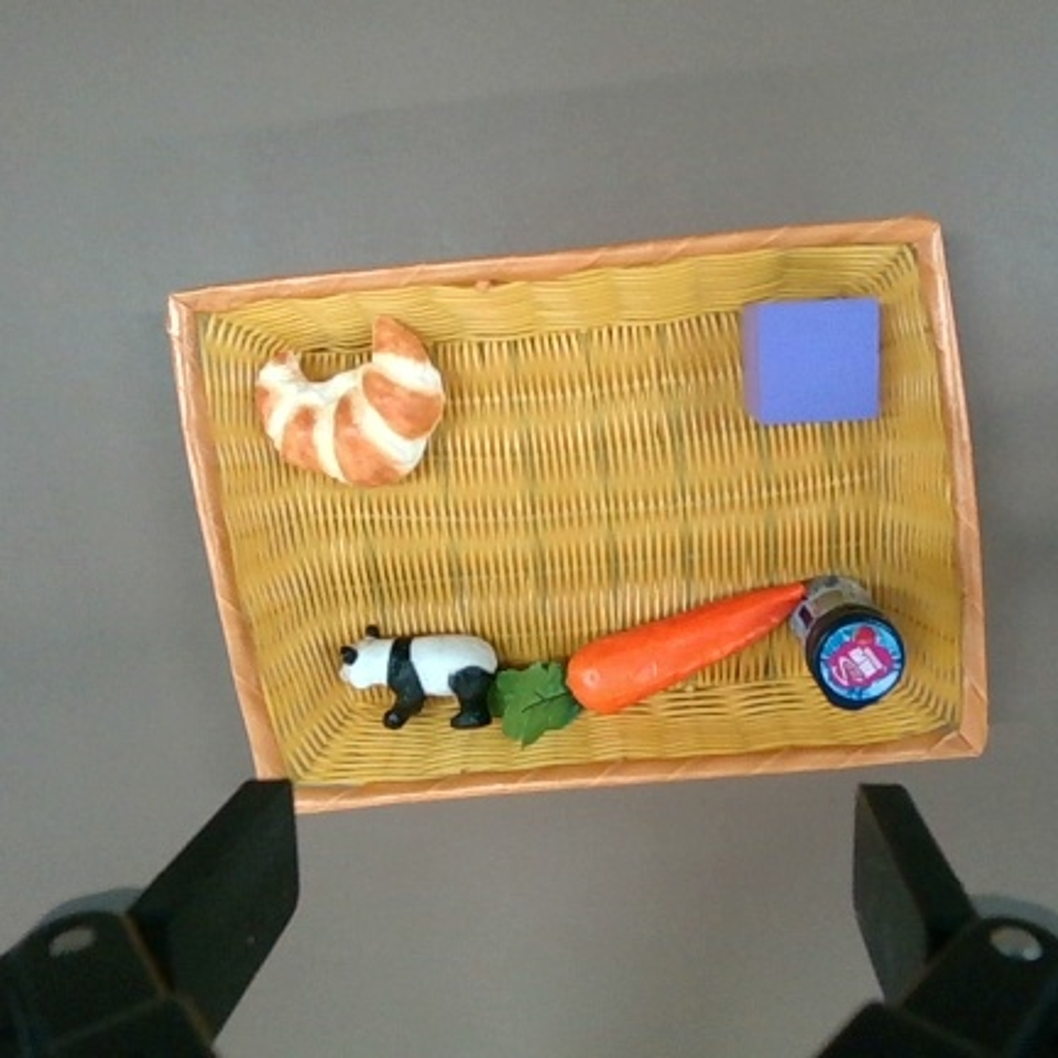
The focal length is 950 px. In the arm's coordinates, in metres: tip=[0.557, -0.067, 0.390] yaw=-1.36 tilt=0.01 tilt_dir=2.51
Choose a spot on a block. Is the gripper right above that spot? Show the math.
Block: pixel (809, 348)
Where the gripper would land: (624, 523)
Error right in the picture ≈ 0.095 m
Error up in the picture ≈ 0.096 m
Picture right, in the arm's axes = (cos(yaw), sin(yaw)) = (cos(-1.36), sin(-1.36)) = (0.209, -0.978)
Picture up, in the arm's axes = (-sin(yaw), cos(yaw)) = (0.978, 0.209)
Move = error right * picture right + error up * picture up = 0.095 * (0.209, -0.978) + 0.096 * (0.978, 0.209) = (0.114, -0.073) m
Goal = tip + move = (0.557, -0.067) + (0.114, -0.073) = (0.671, -0.140) m
Distance to move = sqrt(0.114^2 + (-0.073)^2) = 0.135 m
Lined up (within 0.02 m)? 0.135 >= 0.02, so no
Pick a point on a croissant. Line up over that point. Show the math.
Croissant: pixel (358, 427)
Where the gripper would land: (624, 523)
Error right in the picture ≈ -0.137 m
Error up in the picture ≈ 0.061 m
Picture right, in the arm's axes = (cos(yaw), sin(yaw)) = (cos(-1.36), sin(-1.36)) = (0.209, -0.978)
Picture up, in the arm's axes = (-sin(yaw), cos(yaw)) = (0.978, 0.209)
Move = error right * picture right + error up * picture up = -0.137 * (0.209, -0.978) + 0.061 * (0.978, 0.209) = (0.031, 0.147) m
Goal = tip + move = (0.557, -0.067) + (0.031, 0.147) = (0.588, 0.080) m
Distance to move = sqrt(0.031^2 + 0.147^2) = 0.150 m
Lined up already (within 0.02 m)? 0.150 >= 0.02, so no
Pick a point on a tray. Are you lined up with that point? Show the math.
Tray: pixel (596, 493)
Where the gripper would land: (624, 523)
Error right in the picture ≈ -0.017 m
Error up in the picture ≈ 0.018 m
Picture right, in the arm's axes = (cos(yaw), sin(yaw)) = (cos(-1.36), sin(-1.36)) = (0.209, -0.978)
Picture up, in the arm's axes = (-sin(yaw), cos(yaw)) = (0.978, 0.209)
Move = error right * picture right + error up * picture up = -0.017 * (0.209, -0.978) + 0.018 * (0.978, 0.209) = (0.014, 0.020) m
Goal = tip + move = (0.557, -0.067) + (0.014, 0.020) = (0.571, -0.047) m
Distance to move = sqrt(0.014^2 + 0.020^2) = 0.024 m
Lined up (within 0.02 m)? 0.024 >= 0.02, so no
